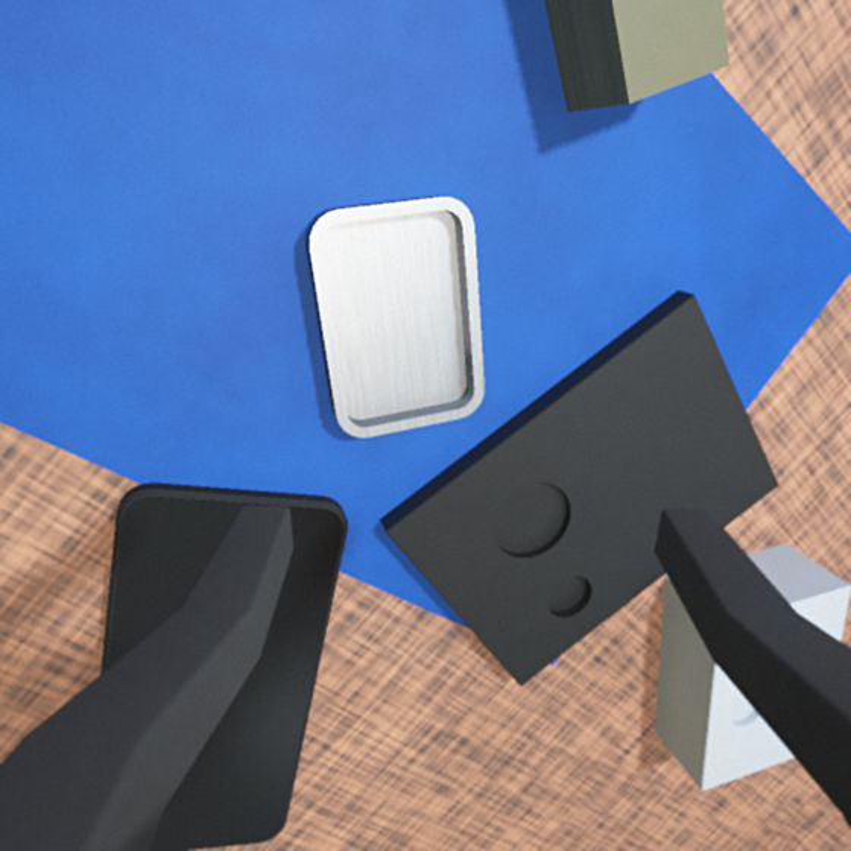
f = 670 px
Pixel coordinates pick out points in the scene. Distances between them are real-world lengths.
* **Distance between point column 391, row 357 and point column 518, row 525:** 86 millimetres
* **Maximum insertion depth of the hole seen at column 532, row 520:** 4 millimetres
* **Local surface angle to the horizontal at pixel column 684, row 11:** 0 deg
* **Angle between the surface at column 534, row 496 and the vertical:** 90 deg
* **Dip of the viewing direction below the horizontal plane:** 63 deg
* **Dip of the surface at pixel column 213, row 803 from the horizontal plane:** 0 deg
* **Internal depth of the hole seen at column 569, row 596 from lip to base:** 5 millimetres
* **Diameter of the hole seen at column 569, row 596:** 20 millimetres
